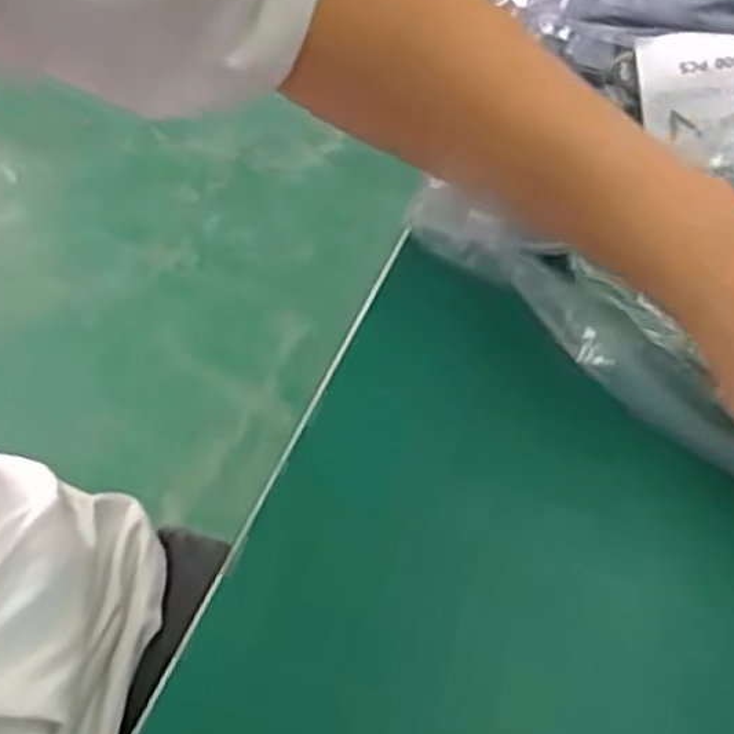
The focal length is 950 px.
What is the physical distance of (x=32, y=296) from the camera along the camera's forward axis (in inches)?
48.74

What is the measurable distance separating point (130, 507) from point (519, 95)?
27.2cm

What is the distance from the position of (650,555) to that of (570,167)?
0.12 meters

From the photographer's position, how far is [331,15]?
0.33m

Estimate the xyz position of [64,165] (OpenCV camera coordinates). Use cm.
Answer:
(-39.6, -27.1, 126.7)

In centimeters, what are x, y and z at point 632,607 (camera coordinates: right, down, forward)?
(8.0, 6.9, 29.5)

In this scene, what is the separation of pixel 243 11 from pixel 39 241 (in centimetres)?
102.9

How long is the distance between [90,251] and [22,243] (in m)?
0.08

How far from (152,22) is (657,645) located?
235mm

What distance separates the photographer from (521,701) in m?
0.29

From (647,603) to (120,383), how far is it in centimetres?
95.4

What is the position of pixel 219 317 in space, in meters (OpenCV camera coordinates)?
(-0.178, -0.069, 1.200)

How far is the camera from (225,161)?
4.312ft

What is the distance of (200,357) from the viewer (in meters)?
1.18

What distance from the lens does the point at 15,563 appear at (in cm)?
39.9

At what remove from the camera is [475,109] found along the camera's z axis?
1.043ft

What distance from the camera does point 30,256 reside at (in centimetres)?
124.8

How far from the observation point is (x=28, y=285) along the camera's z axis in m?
1.24
